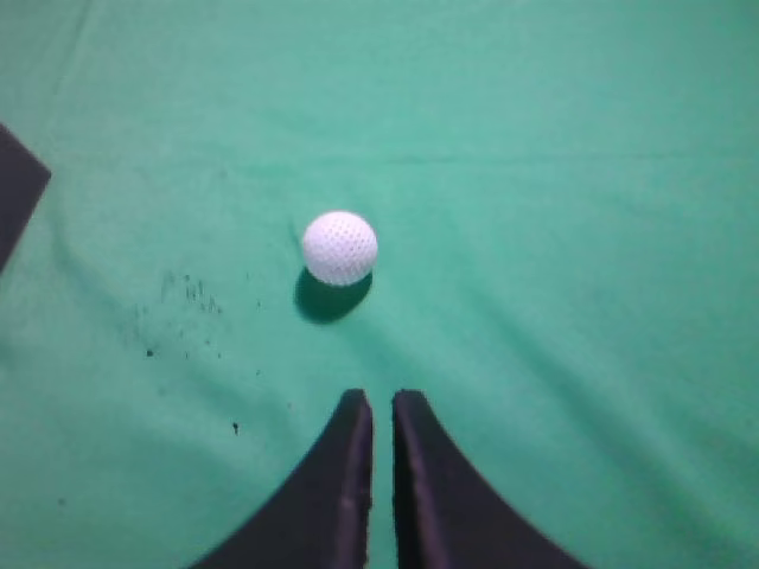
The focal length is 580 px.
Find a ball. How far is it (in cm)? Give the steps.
Location: (339, 249)
Edge pixels: (340, 211), (340, 286)
Span in the image = 286 - 211 = 75 px
Real span: about 3.9 cm
Distance = focal length * real span / span in the image = 580 * 3.9 / 75 = 30.2 cm
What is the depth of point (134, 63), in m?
0.424
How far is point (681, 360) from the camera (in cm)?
28.4
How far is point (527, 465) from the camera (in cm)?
26.7
